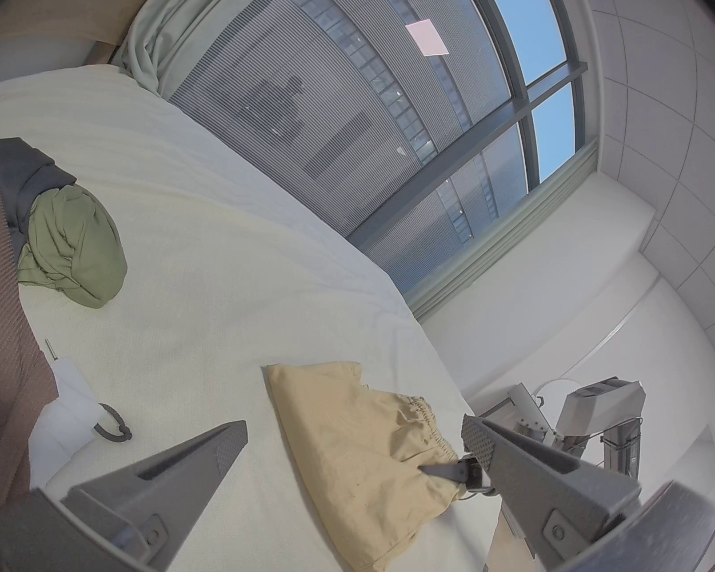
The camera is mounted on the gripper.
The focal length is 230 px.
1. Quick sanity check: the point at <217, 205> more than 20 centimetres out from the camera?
yes
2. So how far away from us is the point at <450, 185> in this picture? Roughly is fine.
~149 centimetres
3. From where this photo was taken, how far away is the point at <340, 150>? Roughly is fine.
~116 centimetres
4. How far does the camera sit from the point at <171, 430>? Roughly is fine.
~13 centimetres
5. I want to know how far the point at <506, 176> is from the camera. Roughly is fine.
~162 centimetres
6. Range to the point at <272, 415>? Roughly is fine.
~22 centimetres
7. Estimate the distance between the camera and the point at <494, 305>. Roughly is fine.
~201 centimetres
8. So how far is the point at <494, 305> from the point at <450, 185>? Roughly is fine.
~121 centimetres
